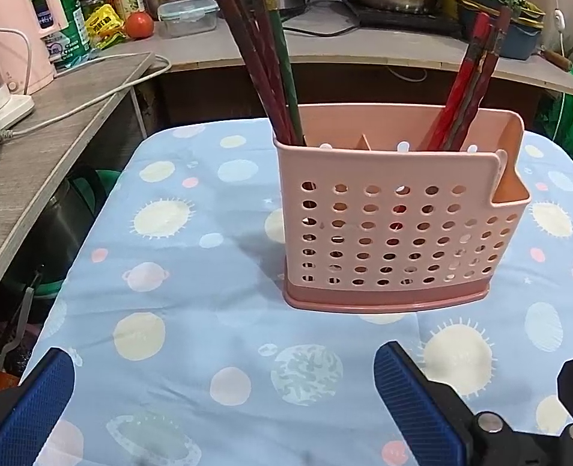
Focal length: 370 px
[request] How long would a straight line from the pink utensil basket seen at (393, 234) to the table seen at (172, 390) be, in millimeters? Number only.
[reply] 191
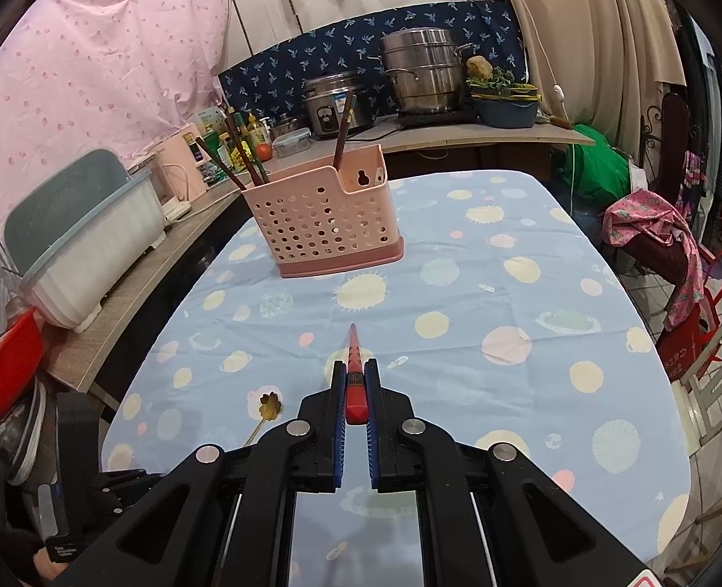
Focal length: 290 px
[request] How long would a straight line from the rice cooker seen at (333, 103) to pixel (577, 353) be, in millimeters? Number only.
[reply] 1077
